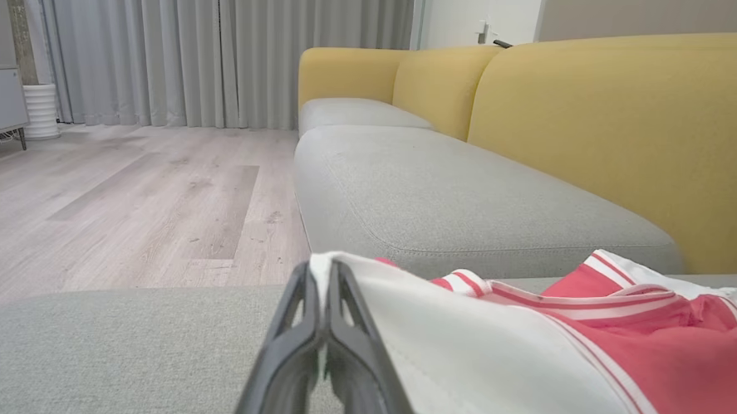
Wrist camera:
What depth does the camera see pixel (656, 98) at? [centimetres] About 85.3 cm.
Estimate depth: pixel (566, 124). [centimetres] Looks like 111.1 cm.
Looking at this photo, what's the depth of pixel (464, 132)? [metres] 1.730 m, roughly.
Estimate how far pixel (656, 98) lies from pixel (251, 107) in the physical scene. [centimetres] It comes to 310.4 cm.
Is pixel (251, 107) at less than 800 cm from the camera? Yes
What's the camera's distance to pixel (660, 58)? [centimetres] Estimated at 87.3 cm.
